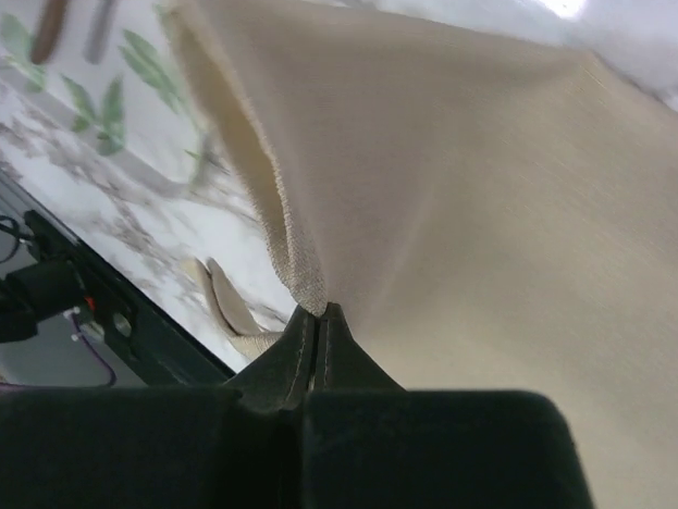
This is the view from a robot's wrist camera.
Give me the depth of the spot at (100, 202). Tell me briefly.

Around 41.3 centimeters.

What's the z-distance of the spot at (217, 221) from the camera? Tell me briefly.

Maybe 33.2 centimeters.

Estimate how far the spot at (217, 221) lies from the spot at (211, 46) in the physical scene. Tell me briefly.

~21.4 centimeters

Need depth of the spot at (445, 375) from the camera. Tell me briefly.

Around 26.3 centimeters.

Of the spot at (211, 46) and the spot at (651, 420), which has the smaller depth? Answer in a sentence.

Pretty sure it's the spot at (211, 46).

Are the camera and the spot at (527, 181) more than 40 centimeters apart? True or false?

False.

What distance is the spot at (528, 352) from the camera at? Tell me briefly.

23.2 centimeters from the camera.

